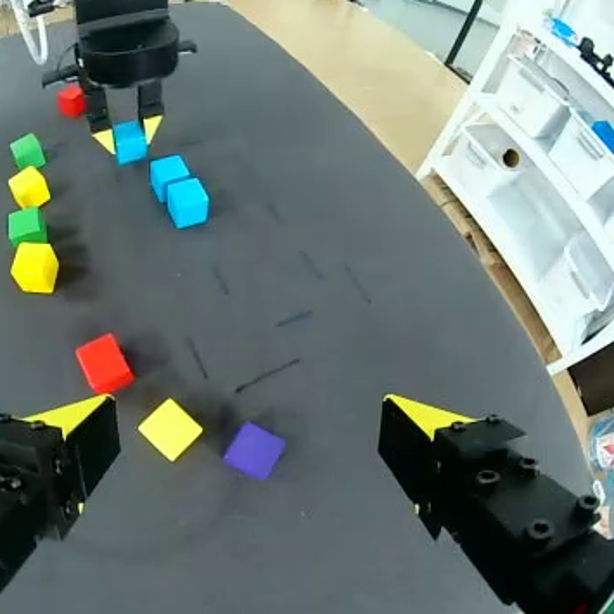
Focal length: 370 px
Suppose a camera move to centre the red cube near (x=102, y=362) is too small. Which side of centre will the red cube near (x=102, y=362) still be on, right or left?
left
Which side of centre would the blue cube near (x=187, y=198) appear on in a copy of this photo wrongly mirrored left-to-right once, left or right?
right
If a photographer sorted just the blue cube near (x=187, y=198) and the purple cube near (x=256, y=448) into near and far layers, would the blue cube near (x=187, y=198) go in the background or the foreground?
the background
